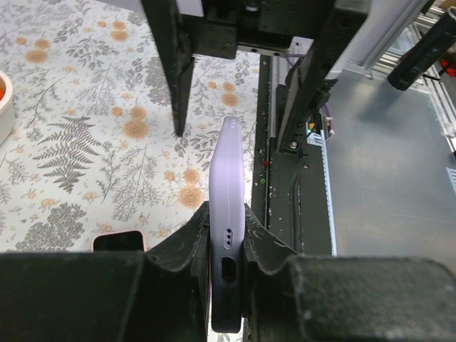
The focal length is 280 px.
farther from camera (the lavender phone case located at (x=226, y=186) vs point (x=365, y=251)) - point (x=365, y=251)
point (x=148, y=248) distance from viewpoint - 423 millimetres
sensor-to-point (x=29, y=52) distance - 559 millimetres
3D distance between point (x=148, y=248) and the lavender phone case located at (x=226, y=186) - 366 millimetres
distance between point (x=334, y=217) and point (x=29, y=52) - 692 millimetres
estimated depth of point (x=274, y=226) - 492 millimetres
